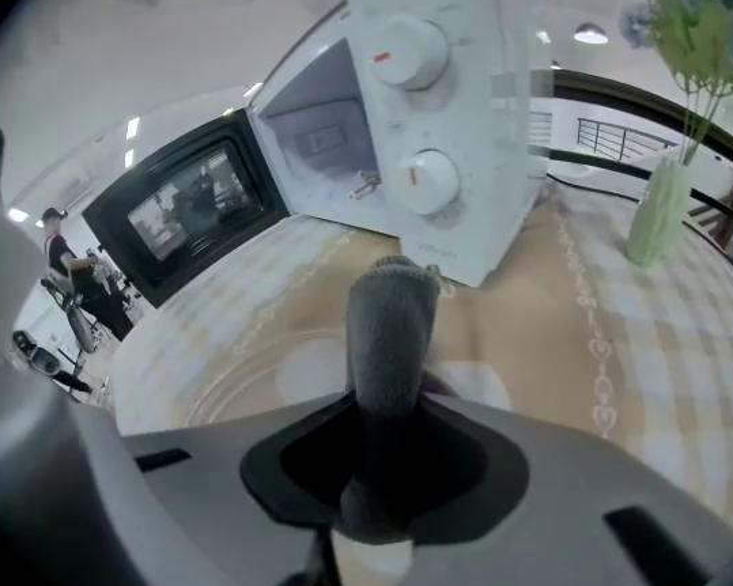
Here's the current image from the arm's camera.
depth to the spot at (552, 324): 12.3 cm.
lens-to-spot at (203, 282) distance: 34.4 cm.
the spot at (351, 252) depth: 27.0 cm.
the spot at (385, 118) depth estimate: 10.9 cm.
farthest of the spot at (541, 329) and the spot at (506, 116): The spot at (541, 329).
